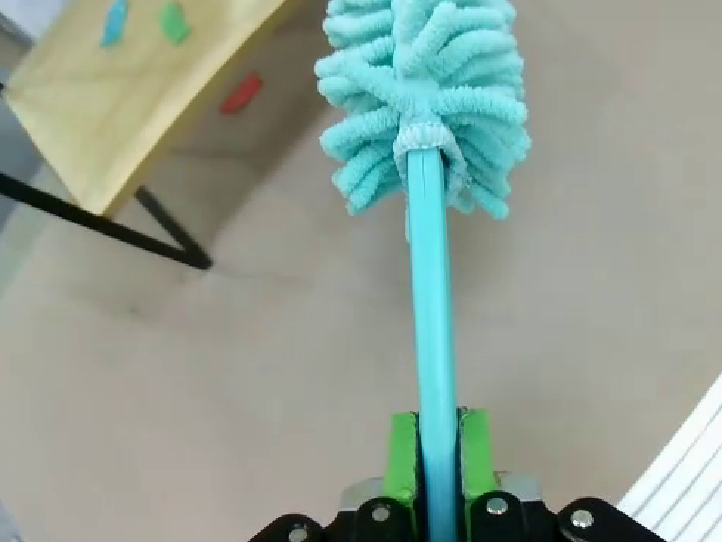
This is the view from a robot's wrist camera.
Operator: depth from camera for the shelf at (87, 118)
Robot: 33.8 centimetres
Operator: Between pixel (45, 46) and the duster at (420, 59), how far is it?
Robot: 39.2 centimetres
Operator: Distance of the shelf at (87, 118) relative to pixel (411, 124)?
Robot: 30.1 centimetres
Operator: Compare the depth of pixel (544, 452) and the duster at (420, 59). Which is farther?
Robot: pixel (544, 452)
Operator: distance from camera to pixel (356, 241)?
Robot: 44.6 centimetres
Operator: How far apart are pixel (356, 241) and pixel (6, 220) in real space, point to point?
Robot: 185.7 centimetres
Operator: Depth reading at pixel (335, 474)?
Robot: 41.6 centimetres
Operator: Distance, pixel (335, 474) to pixel (544, 452)?
Robot: 16.8 centimetres
